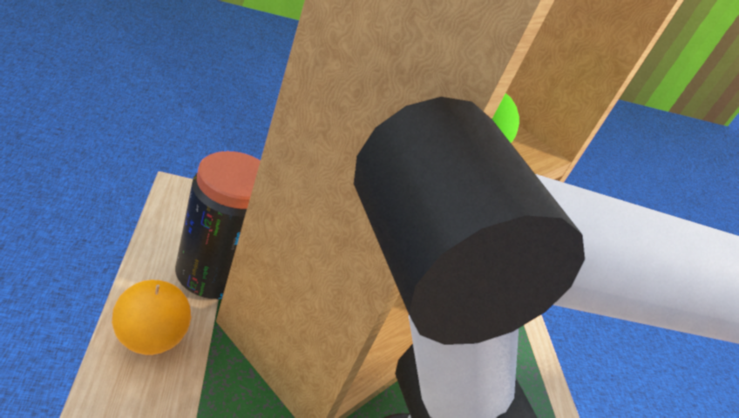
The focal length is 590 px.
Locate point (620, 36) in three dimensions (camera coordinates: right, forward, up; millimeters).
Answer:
(209, 491, 143)

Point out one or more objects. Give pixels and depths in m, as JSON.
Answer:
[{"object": "jar", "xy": [214, 221], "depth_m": 0.547}]

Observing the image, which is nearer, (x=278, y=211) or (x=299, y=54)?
(x=299, y=54)

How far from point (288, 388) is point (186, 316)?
113 mm

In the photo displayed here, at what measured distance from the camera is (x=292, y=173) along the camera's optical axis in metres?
0.458

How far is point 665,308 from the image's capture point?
0.322m

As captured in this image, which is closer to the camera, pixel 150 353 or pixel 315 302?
pixel 315 302

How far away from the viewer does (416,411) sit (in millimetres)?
436

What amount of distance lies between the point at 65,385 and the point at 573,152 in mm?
1380

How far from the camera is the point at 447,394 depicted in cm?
37.3

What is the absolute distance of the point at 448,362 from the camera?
0.345 meters

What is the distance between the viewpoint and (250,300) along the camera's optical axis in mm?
543

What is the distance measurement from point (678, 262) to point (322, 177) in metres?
0.239

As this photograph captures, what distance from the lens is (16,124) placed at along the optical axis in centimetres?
211.9

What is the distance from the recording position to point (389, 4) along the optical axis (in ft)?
1.171

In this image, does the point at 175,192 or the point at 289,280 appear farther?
the point at 175,192

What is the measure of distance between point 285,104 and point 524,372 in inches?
17.10

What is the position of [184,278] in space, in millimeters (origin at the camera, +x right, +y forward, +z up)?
(-188, 602, -70)
